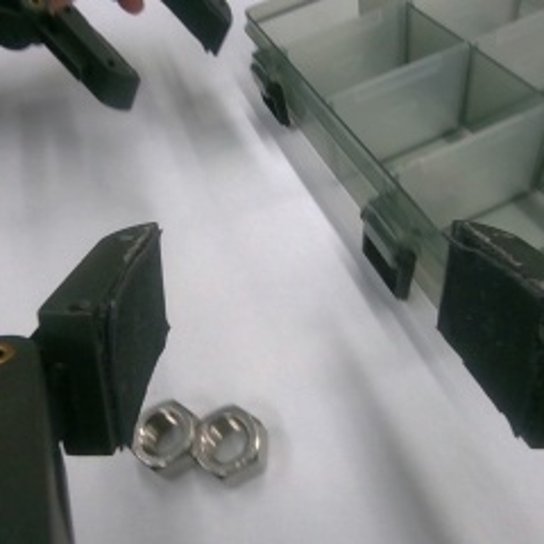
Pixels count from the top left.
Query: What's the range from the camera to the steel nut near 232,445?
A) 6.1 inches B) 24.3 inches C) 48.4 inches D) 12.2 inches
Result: A
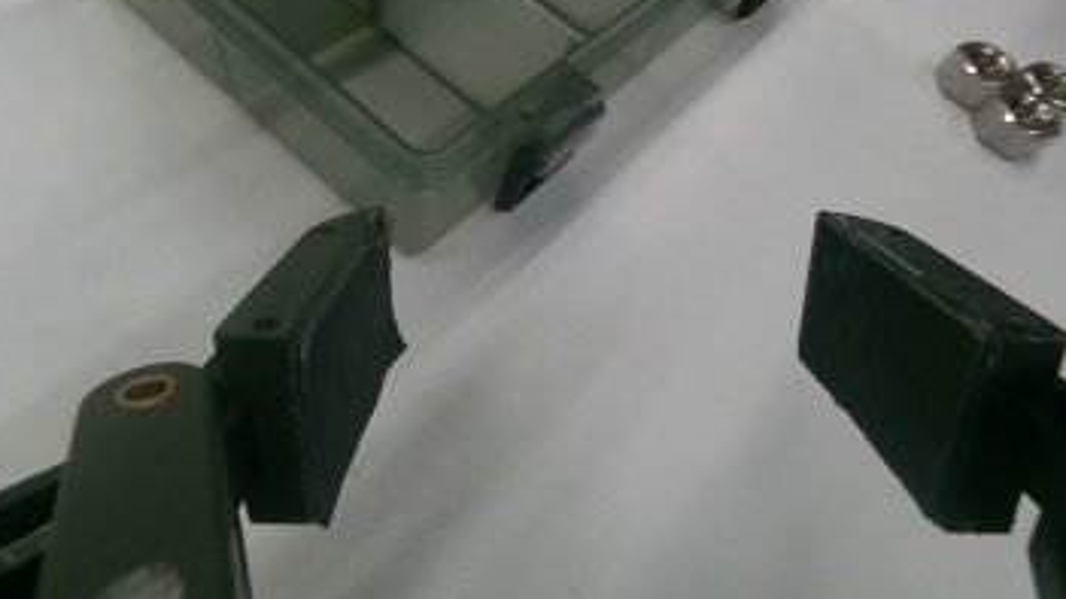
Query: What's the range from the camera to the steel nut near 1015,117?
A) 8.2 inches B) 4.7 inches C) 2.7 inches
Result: A
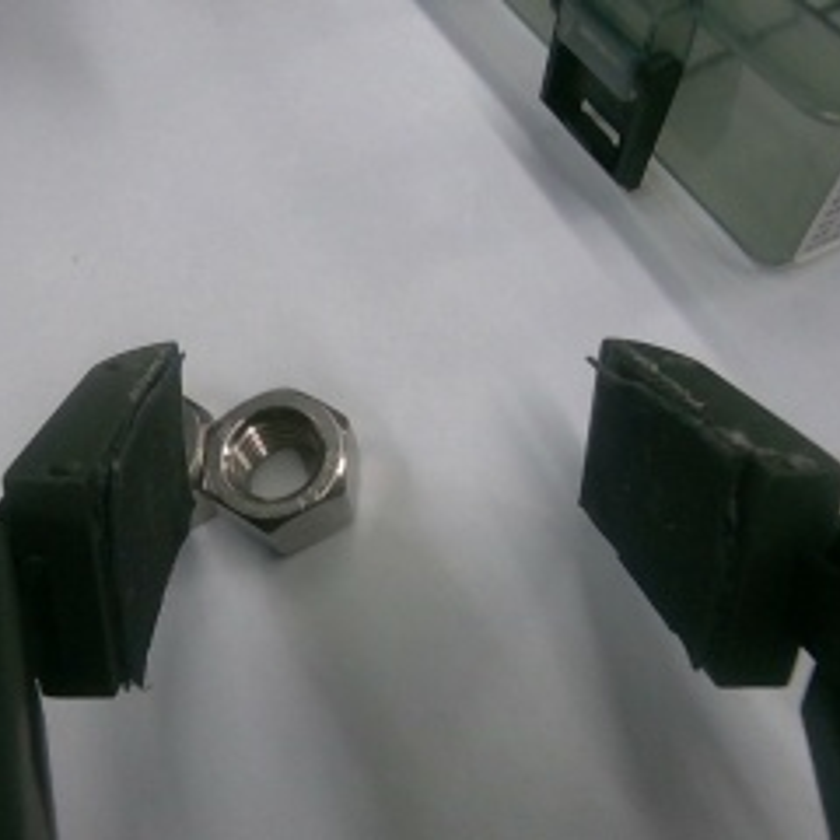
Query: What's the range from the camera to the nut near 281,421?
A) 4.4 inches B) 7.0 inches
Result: A
